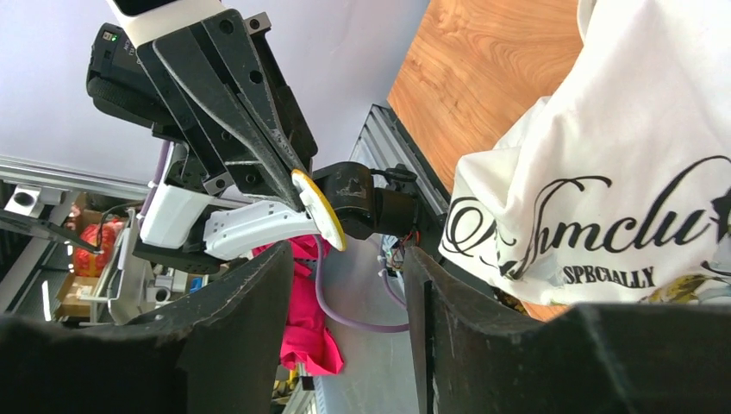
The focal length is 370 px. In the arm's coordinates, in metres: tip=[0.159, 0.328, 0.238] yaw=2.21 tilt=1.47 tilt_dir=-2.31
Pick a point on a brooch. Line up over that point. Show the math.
Brooch: pixel (319, 209)
Where the gripper would land: (575, 287)
Error right in the picture ≈ -0.030 m
Error up in the picture ≈ 0.031 m
Picture right, in the arm's axes = (cos(yaw), sin(yaw)) = (cos(2.21), sin(2.21)) = (-0.597, 0.803)
Picture up, in the arm's axes = (-sin(yaw), cos(yaw)) = (-0.803, -0.597)
Move = error right × picture right + error up × picture up = -0.030 × (-0.597, 0.803) + 0.031 × (-0.803, -0.597) = (-0.007, -0.043) m
Target = tip + move = (0.159, 0.328) + (-0.007, -0.043) = (0.152, 0.285) m
Distance to move = √((-0.007)² + (-0.043)²) = 0.044 m
Already lined up (within 0.02 m)? 0.044 ≥ 0.02, so no
